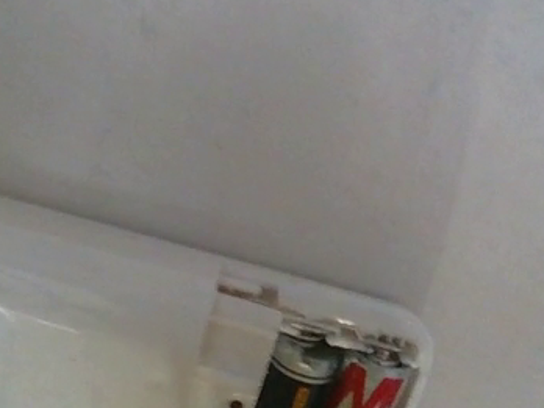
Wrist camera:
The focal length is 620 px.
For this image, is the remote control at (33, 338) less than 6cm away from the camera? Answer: no
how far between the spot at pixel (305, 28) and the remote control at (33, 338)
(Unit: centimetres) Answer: It's about 6.0cm.
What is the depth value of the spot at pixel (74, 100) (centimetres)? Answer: Its depth is about 9.5cm.
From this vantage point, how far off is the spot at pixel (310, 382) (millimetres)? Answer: Close to 90mm.
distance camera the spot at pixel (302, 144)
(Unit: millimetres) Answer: That's 97mm.
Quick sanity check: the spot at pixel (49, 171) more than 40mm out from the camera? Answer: yes
